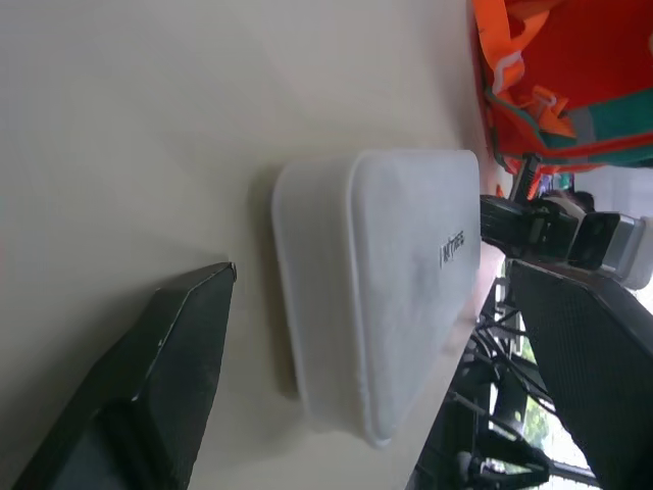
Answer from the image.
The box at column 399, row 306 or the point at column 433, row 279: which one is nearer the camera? The box at column 399, row 306 is closer to the camera.
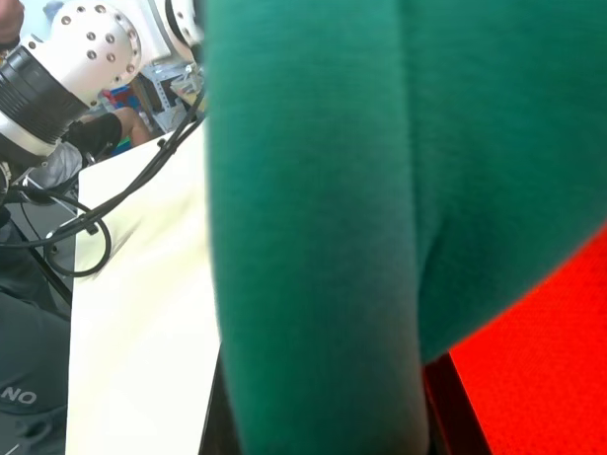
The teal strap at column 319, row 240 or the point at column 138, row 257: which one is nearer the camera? The teal strap at column 319, row 240 is closer to the camera.
